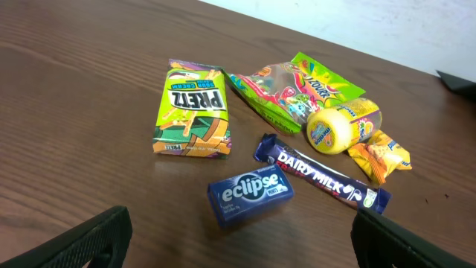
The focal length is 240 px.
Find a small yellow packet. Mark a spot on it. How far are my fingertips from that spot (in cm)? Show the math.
Where the fingertips would meet: at (237, 219), depth ≈ 9.5 cm
Small yellow packet: at (381, 156), depth ≈ 27.5 cm
Ahead = object depth - fingertip depth = 27.5 - 9.5 = 18.0 cm
Right of the fingertips ≈ 16.3 cm
Down from the fingertips ≈ -0.8 cm
Total distance = sqrt(ahead^2 + right^2 + down^2) = sqrt(18.0^2 + 16.3^2 + (-0.8)^2) = 24.3 cm
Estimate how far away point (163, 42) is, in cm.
40.9
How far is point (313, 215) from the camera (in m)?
0.248
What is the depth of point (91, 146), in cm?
24.7
